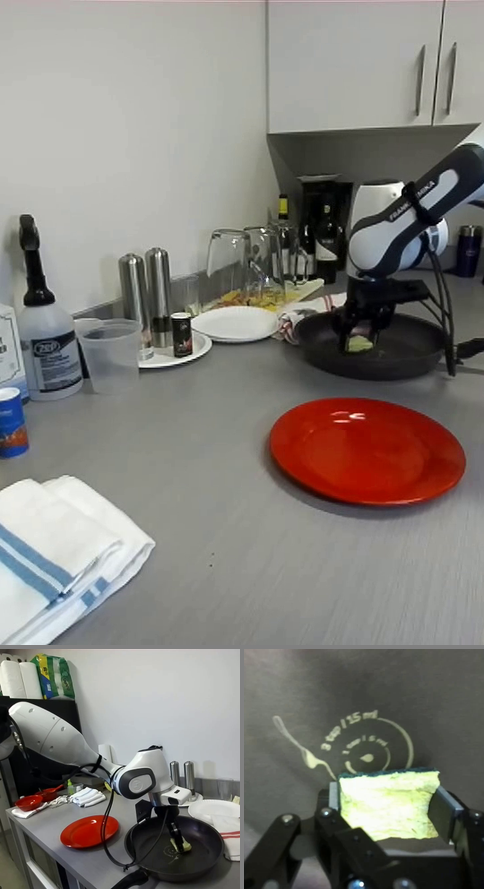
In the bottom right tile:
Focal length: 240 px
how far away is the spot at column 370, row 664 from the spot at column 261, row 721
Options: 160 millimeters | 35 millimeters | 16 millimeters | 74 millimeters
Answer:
74 millimeters
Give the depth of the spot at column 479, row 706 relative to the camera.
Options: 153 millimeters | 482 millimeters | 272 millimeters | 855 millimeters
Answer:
153 millimeters
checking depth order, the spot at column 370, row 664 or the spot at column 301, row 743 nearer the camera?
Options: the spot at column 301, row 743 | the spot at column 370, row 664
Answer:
the spot at column 370, row 664
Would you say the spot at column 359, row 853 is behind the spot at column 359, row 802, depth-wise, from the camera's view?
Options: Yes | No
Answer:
No
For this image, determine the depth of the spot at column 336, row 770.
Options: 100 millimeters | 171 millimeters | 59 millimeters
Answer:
171 millimeters
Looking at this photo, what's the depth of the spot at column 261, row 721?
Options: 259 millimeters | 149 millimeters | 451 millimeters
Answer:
149 millimeters
